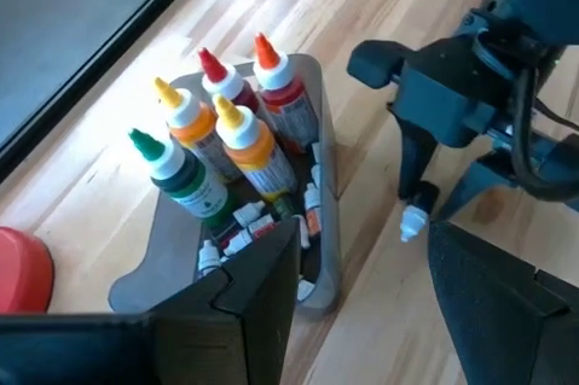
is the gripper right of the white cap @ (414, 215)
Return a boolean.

False

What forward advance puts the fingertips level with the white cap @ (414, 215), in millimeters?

~166 mm

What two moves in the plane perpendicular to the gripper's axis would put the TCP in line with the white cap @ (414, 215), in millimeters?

Right by 48 mm, then down by 75 mm

